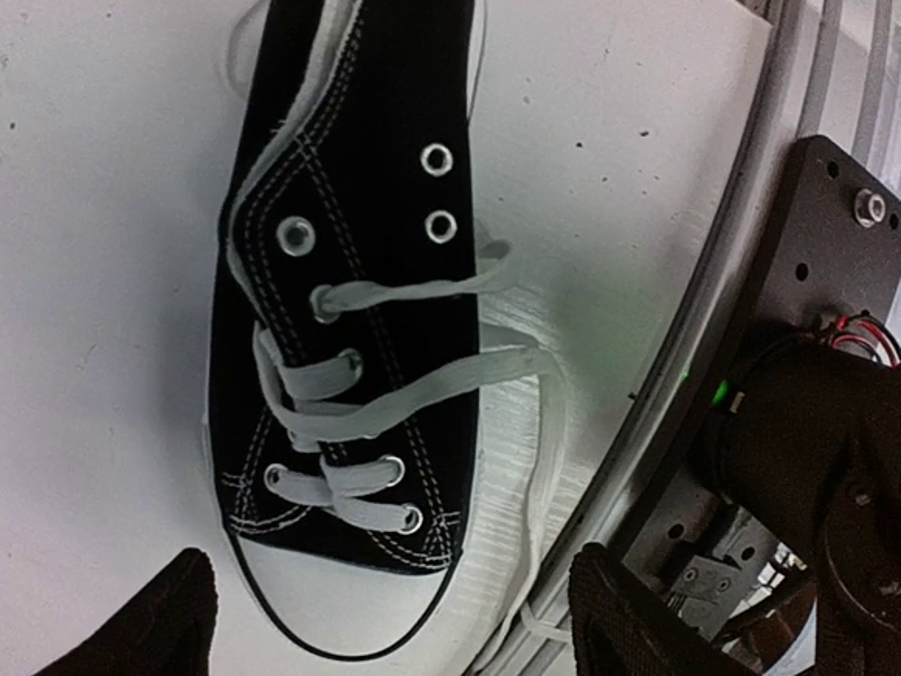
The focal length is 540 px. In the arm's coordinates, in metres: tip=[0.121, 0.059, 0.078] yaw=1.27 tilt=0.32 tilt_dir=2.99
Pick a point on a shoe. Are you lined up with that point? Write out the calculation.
Shoe: pixel (351, 362)
Where the gripper would land: (411, 463)
Gap right in the image ≈ -0.015 m
Gap up in the image ≈ 0.031 m
Image right, in the arm's axes = (cos(yaw), sin(yaw)) = (cos(1.27), sin(1.27)) = (0.296, 0.955)
Image up, in the arm's axes = (-sin(yaw), cos(yaw)) = (-0.955, 0.296)
Move = gap right × image right + gap up × image up = -0.015 × (0.296, 0.955) + 0.031 × (-0.955, 0.296) = (-0.034, -0.005) m
Target = tip + move = (0.121, 0.059) + (-0.034, -0.005) = (0.087, 0.054) m
Length of the move = √((-0.034)² + (-0.005)²) = 0.034 m
Lined up (within 0.02 m)? 0.034 ≥ 0.02, so no
